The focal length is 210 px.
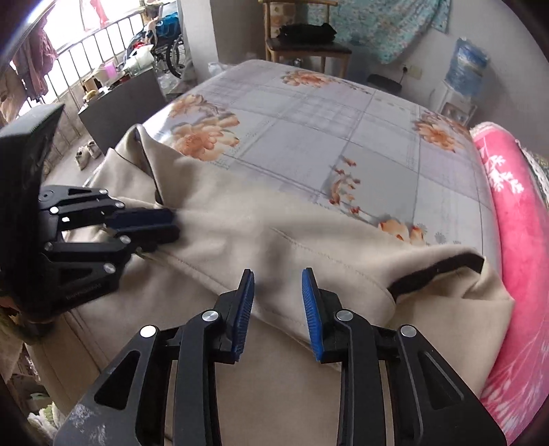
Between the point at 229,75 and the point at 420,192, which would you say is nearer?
the point at 420,192

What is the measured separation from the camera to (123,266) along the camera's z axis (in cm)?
10.7

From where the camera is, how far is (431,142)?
0.247 metres

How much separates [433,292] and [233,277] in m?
0.153

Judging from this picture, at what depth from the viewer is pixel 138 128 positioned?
0.602ft

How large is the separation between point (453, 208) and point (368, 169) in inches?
4.58

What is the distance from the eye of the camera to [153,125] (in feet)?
0.904

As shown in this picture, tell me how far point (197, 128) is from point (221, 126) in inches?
1.49

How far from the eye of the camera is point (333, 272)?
4.97 inches

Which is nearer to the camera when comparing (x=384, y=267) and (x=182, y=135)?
(x=384, y=267)

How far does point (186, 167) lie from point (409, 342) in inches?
8.21

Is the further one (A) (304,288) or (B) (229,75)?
(B) (229,75)

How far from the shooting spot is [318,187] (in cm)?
20.4

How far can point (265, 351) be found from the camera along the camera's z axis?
119mm

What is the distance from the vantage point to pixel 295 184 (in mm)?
206

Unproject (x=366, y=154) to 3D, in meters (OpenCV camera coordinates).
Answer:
(0.104, -0.084, 0.229)

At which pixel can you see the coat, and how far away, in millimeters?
[275,223], 146 millimeters

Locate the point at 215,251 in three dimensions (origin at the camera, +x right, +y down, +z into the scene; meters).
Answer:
(-0.046, 0.019, 0.144)
